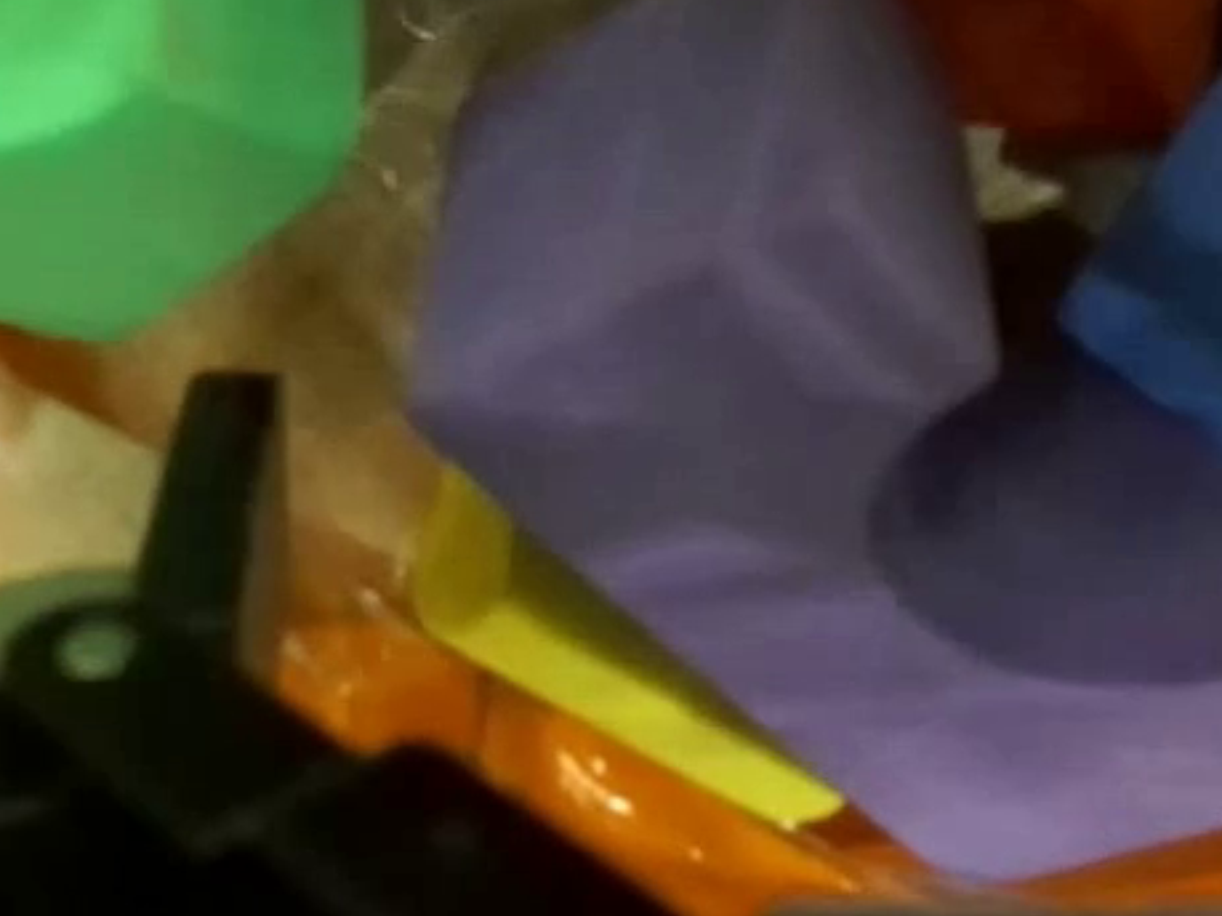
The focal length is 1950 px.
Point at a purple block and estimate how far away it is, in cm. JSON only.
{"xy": [946, 549], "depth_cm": 14.5}
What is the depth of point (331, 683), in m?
0.185
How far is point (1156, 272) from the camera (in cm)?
14.7
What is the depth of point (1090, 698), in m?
0.143
